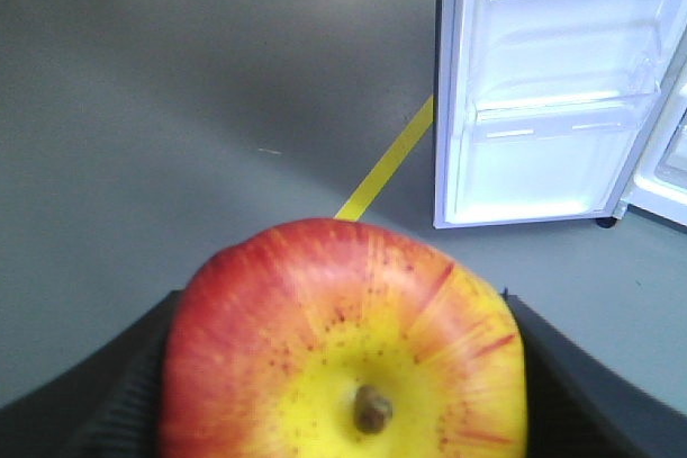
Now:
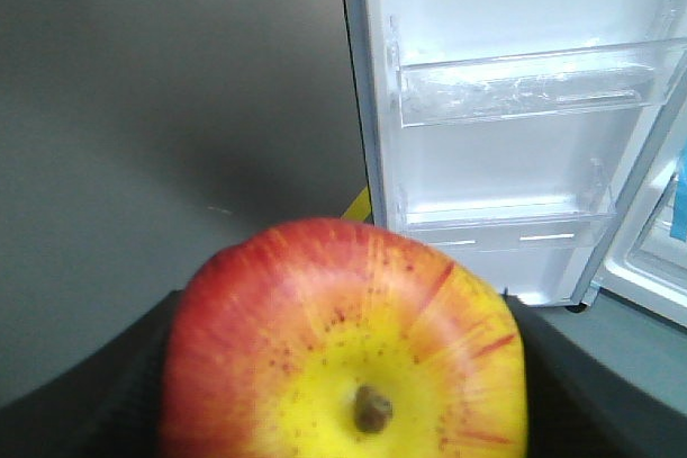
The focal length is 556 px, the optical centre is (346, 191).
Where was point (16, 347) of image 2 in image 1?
[91, 269]
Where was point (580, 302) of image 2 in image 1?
[612, 214]
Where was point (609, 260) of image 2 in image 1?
[639, 174]
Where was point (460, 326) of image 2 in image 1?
moved
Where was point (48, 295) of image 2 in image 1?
[118, 225]
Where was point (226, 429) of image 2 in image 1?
moved
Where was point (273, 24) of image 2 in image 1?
out of view
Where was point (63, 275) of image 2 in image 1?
[130, 208]
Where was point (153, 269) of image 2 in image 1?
[214, 202]
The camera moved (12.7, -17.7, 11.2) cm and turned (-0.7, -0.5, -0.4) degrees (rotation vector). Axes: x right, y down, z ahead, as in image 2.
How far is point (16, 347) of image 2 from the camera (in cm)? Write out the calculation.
Match in image 1: (91, 269)
Lens distortion: small
Corrected for the turn = (91, 269) rotated by (0.7, 0.5, 0.4) degrees = (97, 260)
Disparity in y = 260 - 347 = -87 px
Pixels from centre = 260 - 191 = 69 px
Depth = (focal length × move down - pixels from centre × move ahead) / disparity = (556 × (-17.7) - 69 × 11.2) / (-87) = (-9841.2 - 772.8) / (-87) = -10614 / (-87) = 122.0 cm
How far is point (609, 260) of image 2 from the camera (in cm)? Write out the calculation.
Match in image 1: (639, 174)
Lens distortion: small
Corrected for the turn = (639, 174) rotated by (0.7, 0.5, 0.4) degrees = (645, 169)
Disparity in y = 169 - 260 = -91 px
Pixels from centre = 169 - 191 = -22 px
Depth = (focal length × move down - pixels from centre × move ahead) / disparity = (556 × (-17.7) - (-22) × 11.2) / (-91) = (-9841.2 - (-246.4)) / (-91) = -9594.8 / (-91) = 105.4 cm
